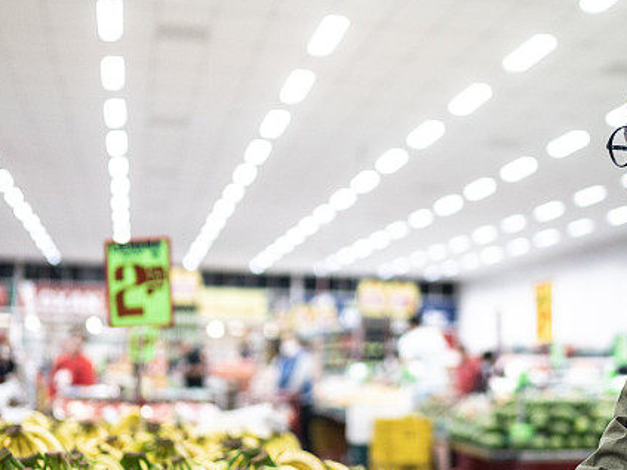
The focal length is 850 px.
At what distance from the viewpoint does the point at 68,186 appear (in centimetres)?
1546

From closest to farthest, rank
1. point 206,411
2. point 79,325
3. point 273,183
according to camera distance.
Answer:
1. point 206,411
2. point 273,183
3. point 79,325

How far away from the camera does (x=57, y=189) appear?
51.5 feet

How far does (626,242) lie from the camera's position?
20.2 m

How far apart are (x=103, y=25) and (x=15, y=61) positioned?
60.9 inches

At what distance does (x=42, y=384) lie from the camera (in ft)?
46.2

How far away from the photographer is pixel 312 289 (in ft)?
94.8

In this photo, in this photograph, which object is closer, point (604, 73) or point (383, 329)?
point (604, 73)

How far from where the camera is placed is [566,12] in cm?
739

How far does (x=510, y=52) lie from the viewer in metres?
8.42

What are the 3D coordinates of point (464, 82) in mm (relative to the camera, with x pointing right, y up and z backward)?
(1688, 1702, -9375)

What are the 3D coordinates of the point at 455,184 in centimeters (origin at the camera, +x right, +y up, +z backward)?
(248, 88, -1463)

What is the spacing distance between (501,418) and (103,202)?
1210 centimetres

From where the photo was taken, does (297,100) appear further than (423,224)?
No

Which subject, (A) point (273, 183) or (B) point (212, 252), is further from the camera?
(B) point (212, 252)

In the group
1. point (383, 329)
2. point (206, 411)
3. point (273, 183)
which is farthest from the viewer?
point (383, 329)

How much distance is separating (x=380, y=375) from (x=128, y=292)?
9103 mm

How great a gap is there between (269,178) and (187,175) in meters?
1.36

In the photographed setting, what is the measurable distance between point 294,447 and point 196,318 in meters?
18.6

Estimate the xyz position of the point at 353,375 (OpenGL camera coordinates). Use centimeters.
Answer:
(72, -252, -1508)

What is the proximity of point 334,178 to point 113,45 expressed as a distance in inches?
243

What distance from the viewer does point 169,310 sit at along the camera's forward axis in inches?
231

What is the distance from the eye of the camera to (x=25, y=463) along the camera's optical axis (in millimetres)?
2439
